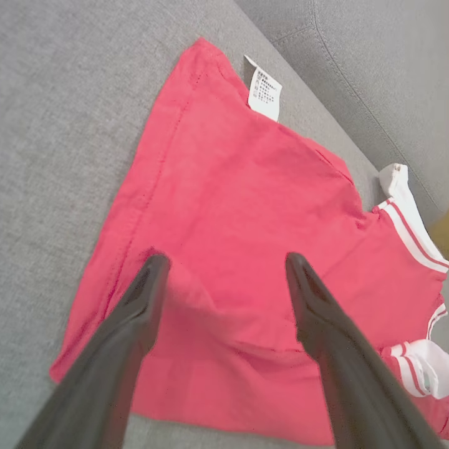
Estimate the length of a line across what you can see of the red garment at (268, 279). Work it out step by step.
Actual size ~ 20.8 cm
Endpoints: (207, 426), (324, 148)
Apparent size = sqrt((324 - 207)**2 + (426 - 148)**2) = 302 px
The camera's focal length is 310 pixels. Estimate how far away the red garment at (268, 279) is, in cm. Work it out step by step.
Depth = focal length * actual size / apparent size = 310 * 20.8 / 302 = 21.4 cm
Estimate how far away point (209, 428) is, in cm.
17.8
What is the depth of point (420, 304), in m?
0.343
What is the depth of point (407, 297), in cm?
32.9
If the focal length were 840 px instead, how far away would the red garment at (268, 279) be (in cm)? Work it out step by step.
Depth = focal length * actual size / apparent size = 840 * 20.8 / 302 = 57.9 cm
